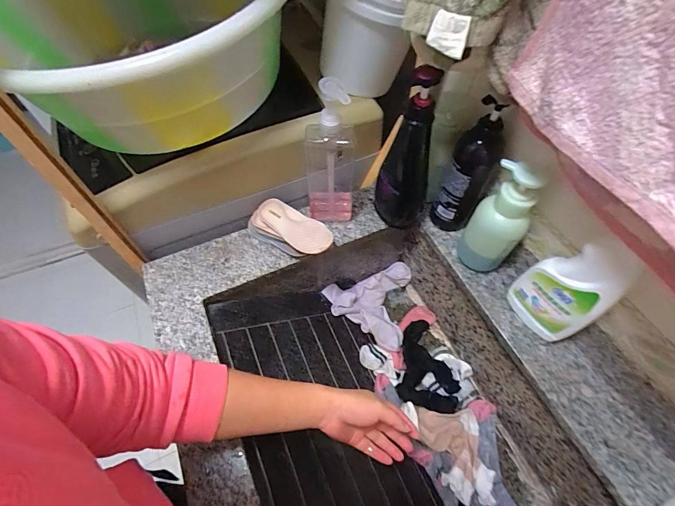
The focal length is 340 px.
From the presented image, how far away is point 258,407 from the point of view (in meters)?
0.389

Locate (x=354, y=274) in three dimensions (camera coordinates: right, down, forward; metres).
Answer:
(0.037, 0.046, 0.749)

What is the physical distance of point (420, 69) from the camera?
43.6 cm

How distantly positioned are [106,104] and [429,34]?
37.3cm

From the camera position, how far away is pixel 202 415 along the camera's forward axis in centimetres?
35.7

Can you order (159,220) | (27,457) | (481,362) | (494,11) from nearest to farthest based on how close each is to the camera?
(27,457)
(494,11)
(159,220)
(481,362)

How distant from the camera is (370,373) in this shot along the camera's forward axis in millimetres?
636

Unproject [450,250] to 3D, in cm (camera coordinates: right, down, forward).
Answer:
(19.8, -0.4, 60.1)

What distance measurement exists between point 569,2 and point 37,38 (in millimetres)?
720

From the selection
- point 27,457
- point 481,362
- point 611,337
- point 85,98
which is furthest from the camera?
point 481,362

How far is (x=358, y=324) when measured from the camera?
0.706 metres

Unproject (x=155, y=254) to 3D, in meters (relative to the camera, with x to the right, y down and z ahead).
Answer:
(-0.313, 0.003, 0.589)

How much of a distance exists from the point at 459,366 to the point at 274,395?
0.415m

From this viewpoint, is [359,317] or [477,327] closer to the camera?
[477,327]

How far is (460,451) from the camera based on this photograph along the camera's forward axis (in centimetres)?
58.6

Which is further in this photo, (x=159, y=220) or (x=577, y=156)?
(x=159, y=220)

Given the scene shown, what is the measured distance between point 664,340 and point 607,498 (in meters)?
0.233

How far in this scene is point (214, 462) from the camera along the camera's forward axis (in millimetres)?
427

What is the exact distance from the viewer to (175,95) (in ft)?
1.342

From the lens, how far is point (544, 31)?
320 mm

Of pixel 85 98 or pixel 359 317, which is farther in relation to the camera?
pixel 359 317

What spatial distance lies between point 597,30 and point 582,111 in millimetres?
63

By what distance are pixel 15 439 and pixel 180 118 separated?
375 mm
